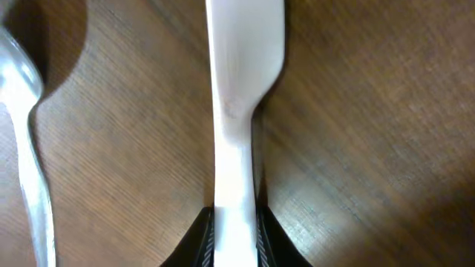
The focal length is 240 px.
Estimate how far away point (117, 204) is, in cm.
10.0
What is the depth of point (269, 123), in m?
0.083
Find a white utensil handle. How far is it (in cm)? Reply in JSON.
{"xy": [234, 199], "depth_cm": 9.3}
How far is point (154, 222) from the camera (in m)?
0.102
